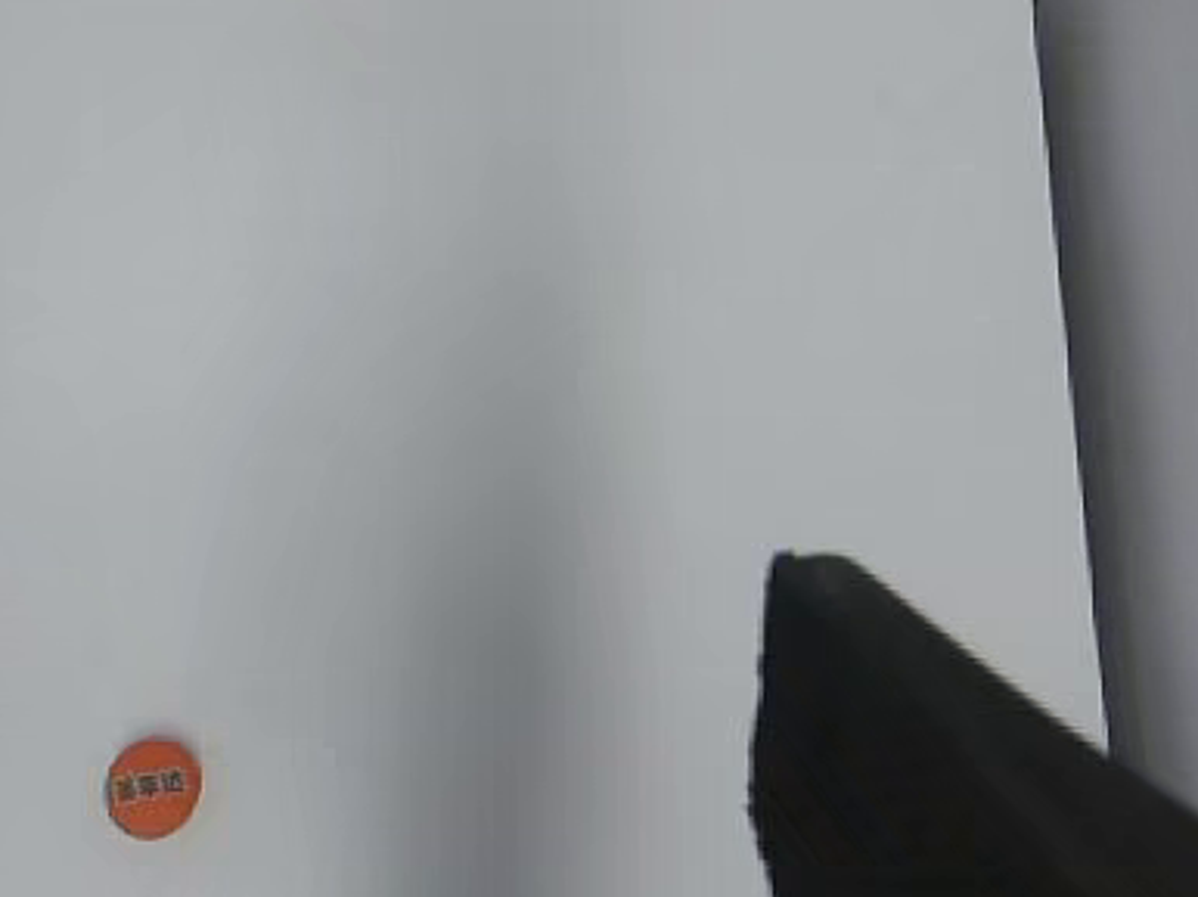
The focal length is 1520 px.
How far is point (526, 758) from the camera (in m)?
0.500
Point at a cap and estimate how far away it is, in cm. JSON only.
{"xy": [153, 786], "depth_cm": 48.6}
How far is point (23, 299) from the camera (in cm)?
53.2
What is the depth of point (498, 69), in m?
0.574
